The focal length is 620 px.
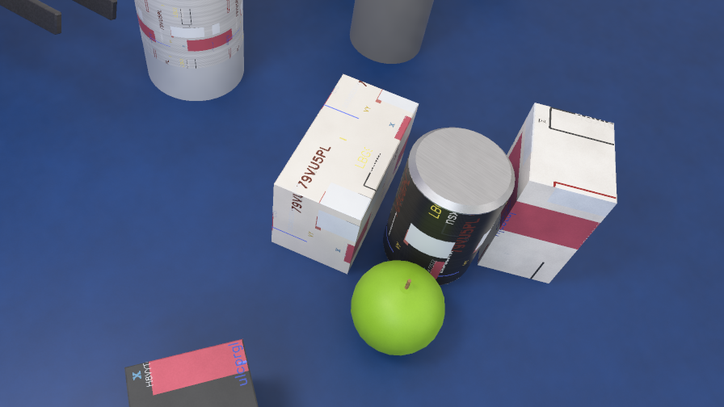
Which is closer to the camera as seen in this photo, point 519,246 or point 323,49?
point 519,246

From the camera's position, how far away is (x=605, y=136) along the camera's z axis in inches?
17.29

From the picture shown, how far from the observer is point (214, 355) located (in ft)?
1.166

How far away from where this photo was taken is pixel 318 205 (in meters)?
0.422

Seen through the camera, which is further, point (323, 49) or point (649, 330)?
point (323, 49)

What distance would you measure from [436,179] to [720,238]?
12.40 inches

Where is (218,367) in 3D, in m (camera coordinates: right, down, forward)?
(-0.082, 0.093, 0.352)

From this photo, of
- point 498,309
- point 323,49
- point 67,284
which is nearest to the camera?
point 67,284

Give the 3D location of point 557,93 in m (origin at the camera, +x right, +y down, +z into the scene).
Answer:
(0.201, -0.113, 0.633)

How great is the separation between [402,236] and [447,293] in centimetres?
6.8

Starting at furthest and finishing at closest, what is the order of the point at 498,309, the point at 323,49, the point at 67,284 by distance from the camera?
the point at 323,49 > the point at 498,309 > the point at 67,284

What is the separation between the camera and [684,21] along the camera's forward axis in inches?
29.03

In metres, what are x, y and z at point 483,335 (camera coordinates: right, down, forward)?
(0.092, 0.100, 0.467)

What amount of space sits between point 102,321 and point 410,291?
216 mm

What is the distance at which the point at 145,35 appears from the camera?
513 millimetres

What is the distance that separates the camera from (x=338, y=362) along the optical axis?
43.9 cm

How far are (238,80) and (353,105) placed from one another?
0.502ft

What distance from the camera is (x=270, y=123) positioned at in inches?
21.88

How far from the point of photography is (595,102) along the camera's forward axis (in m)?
0.634

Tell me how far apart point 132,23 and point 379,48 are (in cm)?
24.3

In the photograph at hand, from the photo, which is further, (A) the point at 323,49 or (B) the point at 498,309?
(A) the point at 323,49

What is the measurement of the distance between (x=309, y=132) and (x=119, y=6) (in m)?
0.297

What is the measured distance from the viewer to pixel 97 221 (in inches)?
18.70
